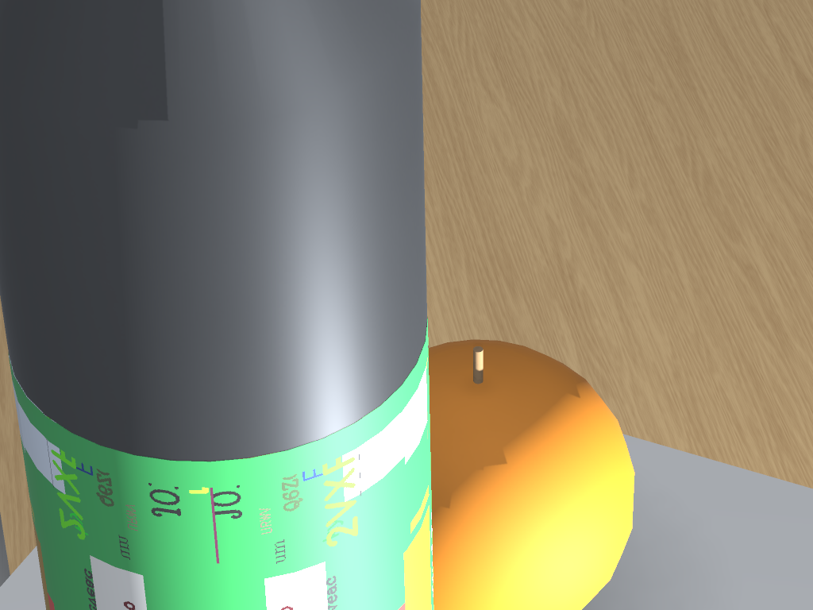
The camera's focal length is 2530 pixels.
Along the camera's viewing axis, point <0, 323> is 110.1 in out.
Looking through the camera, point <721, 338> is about 108.1 in away.
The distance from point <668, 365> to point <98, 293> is 89.0 in.
